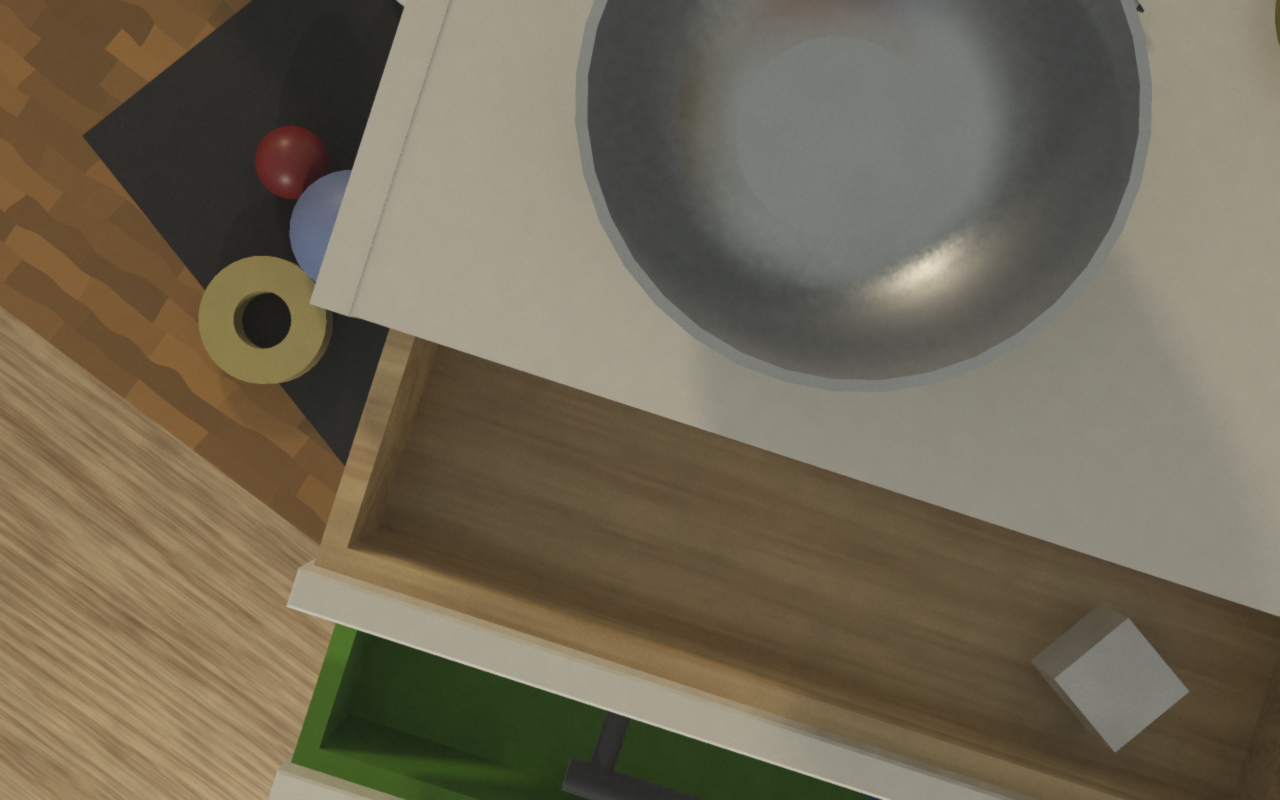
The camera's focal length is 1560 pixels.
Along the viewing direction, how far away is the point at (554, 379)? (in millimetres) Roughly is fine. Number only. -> 442
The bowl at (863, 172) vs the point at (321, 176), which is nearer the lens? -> bowl at (863, 172)
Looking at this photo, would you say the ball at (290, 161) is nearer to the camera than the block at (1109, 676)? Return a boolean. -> False
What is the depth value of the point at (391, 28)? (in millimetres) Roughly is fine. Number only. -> 878
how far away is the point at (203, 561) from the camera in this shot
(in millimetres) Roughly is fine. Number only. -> 1547
